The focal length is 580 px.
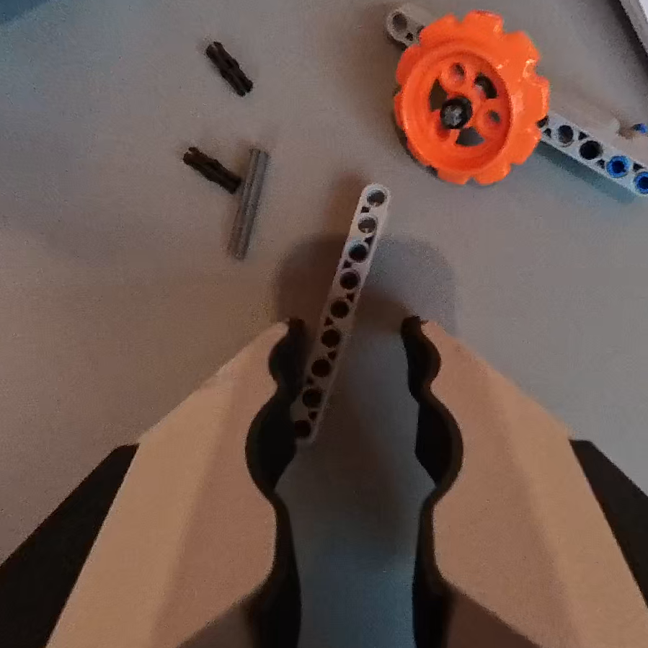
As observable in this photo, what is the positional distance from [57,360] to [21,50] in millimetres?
93

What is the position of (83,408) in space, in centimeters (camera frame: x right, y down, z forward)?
(-6.2, 2.4, 15.5)

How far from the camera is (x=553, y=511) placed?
78 millimetres

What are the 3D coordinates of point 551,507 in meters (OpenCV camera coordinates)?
(0.033, 0.027, 0.078)

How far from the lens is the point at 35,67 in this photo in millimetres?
182

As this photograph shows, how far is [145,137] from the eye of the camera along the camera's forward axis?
0.573 ft

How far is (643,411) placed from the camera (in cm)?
14.5

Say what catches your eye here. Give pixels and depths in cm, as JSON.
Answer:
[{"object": "grey beam", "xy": [582, 146], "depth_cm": 15.3}, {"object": "dark axle", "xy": [248, 200], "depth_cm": 16.3}]

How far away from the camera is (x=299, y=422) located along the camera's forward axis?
0.492 feet

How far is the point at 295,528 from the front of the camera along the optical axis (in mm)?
143

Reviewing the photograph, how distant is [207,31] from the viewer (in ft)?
0.598

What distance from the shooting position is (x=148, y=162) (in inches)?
6.79
